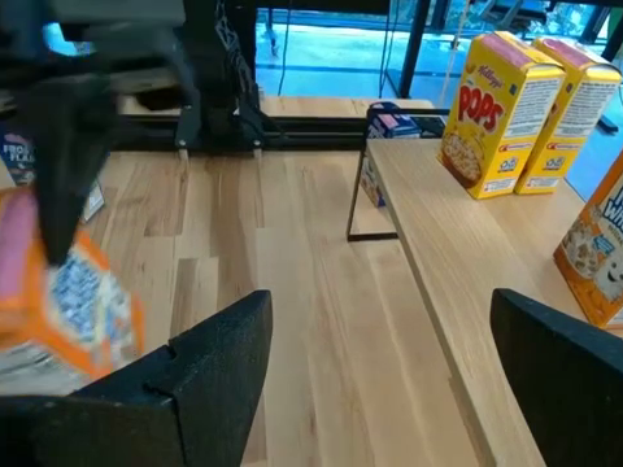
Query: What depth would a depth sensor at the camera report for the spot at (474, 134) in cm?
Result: Somewhere near 35.9 centimetres.
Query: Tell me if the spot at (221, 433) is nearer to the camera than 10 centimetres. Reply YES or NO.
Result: YES.
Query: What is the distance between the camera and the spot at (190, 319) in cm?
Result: It's 44.1 centimetres away.
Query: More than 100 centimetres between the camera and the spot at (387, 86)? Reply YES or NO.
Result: YES.
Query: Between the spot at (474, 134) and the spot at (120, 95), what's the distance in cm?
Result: It's about 27.9 centimetres.
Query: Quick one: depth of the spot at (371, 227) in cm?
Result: About 55.9 centimetres.
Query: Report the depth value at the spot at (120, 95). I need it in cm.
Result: Roughly 21.0 centimetres.
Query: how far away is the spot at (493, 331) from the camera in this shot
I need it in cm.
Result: Depth: 10.2 centimetres.
